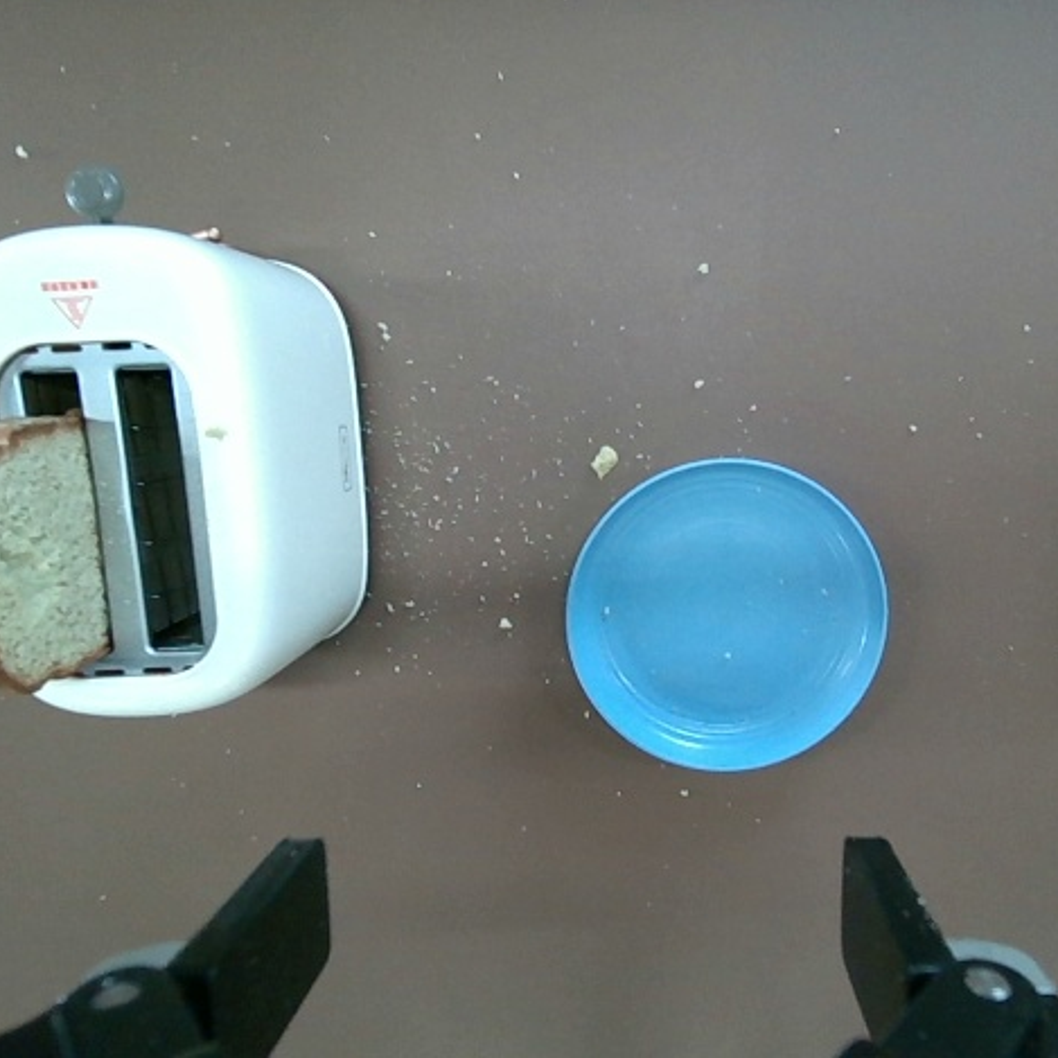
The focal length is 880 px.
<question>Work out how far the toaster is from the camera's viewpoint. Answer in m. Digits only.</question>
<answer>0.374</answer>
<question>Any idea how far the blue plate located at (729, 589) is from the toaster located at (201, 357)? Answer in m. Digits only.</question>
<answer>0.323</answer>
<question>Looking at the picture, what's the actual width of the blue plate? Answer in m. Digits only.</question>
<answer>0.196</answer>
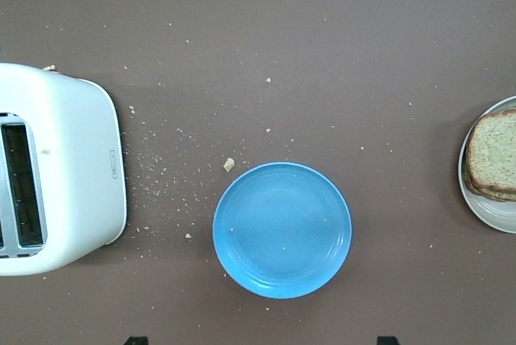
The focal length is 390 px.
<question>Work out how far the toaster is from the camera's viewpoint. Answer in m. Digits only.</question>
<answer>0.392</answer>
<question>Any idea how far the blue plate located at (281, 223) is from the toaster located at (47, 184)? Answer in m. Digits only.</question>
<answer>0.297</answer>
